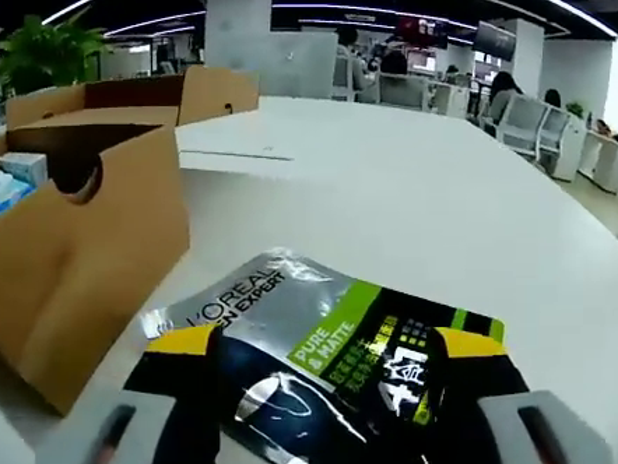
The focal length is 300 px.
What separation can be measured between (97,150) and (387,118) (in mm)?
658

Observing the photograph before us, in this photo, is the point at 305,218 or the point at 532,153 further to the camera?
the point at 532,153

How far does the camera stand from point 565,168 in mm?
2634

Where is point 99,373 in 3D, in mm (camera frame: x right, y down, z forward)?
(-106, 77, 110)

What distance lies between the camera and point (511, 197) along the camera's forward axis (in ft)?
1.026

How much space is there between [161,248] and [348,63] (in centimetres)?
226.1

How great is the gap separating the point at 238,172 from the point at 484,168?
0.371 metres

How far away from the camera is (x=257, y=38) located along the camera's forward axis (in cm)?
89.9

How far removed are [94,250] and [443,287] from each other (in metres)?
0.206

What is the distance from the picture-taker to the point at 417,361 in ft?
0.420

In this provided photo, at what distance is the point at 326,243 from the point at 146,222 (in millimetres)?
129

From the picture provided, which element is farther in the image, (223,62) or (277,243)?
(223,62)

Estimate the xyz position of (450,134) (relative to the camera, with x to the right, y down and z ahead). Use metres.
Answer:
(0.318, -0.210, 0.578)

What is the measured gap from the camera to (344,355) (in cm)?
13.2

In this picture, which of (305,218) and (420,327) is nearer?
(420,327)

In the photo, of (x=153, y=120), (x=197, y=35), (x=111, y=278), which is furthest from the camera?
(x=197, y=35)

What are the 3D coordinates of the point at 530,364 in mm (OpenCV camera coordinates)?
(126, 82, 123)

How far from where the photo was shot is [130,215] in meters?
0.137

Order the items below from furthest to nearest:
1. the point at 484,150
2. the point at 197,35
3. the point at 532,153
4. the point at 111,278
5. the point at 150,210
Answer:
1. the point at 197,35
2. the point at 532,153
3. the point at 484,150
4. the point at 150,210
5. the point at 111,278

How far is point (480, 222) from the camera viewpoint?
25.7 cm

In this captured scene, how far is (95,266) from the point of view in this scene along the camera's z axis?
0.373ft

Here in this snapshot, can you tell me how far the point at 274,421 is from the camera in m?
0.103

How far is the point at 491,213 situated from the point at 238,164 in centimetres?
30.5
